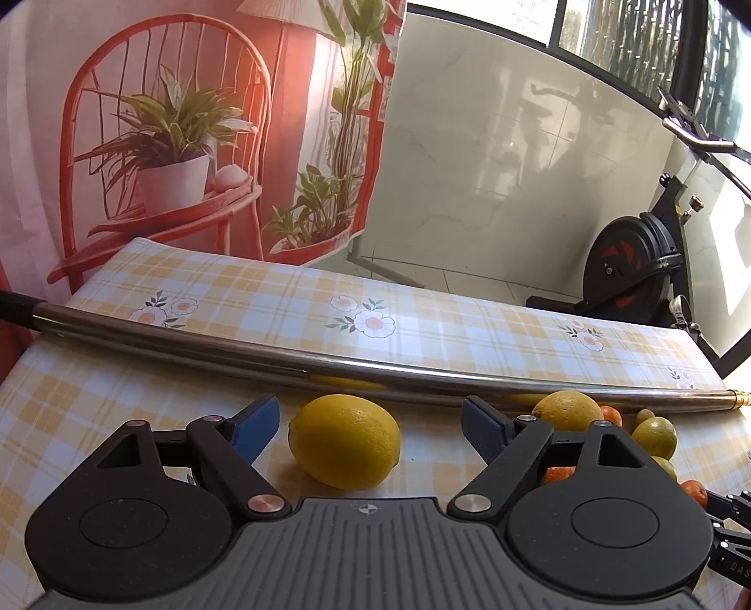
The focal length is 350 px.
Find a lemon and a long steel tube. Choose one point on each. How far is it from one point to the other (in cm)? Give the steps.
Lemon: at (345, 439), depth ~ 16.9 cm
Long steel tube: at (228, 356), depth ~ 23.2 cm
Offset across the image ~ 9.3 cm
Depth offset = 23.2 - 16.9 = 6.3 cm
Total distance = sqrt(offset across the image**2 + depth offset**2) = sqrt(9.3**2 + 6.3**2) = 11.2 cm
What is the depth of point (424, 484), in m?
0.203
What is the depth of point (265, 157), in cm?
63.3
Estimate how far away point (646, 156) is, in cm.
102.3
